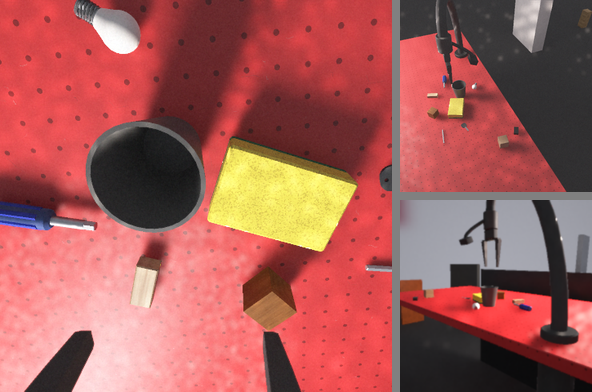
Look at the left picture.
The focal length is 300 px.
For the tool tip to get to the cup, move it 5 centimeters to the left, 3 centimeters up and 15 centimeters forward.
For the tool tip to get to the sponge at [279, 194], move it 6 centimeters to the right, 1 centimeter up and 13 centimeters forward.
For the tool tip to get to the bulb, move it 6 centimeters to the left, 13 centimeters up and 13 centimeters forward.
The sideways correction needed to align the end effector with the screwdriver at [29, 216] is 16 centimeters to the left.
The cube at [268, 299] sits 17 centimeters from the gripper's fingertips.
